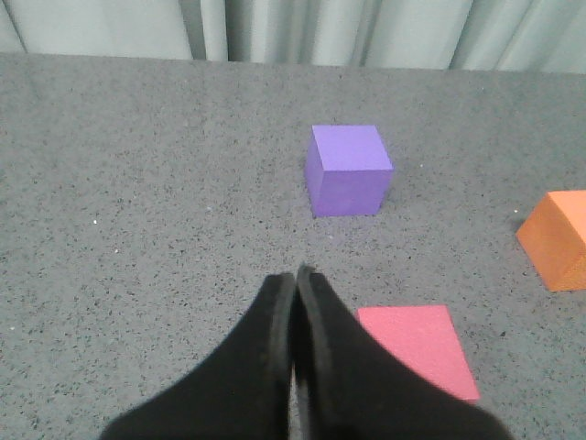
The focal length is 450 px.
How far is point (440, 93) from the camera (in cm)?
58.0
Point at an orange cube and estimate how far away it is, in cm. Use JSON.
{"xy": [552, 234], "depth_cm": 37.5}
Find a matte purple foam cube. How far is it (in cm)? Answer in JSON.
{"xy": [349, 167], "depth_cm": 37.4}
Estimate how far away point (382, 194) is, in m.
0.400
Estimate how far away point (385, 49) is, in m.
0.618
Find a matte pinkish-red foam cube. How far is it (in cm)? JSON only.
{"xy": [417, 334], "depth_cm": 27.6}
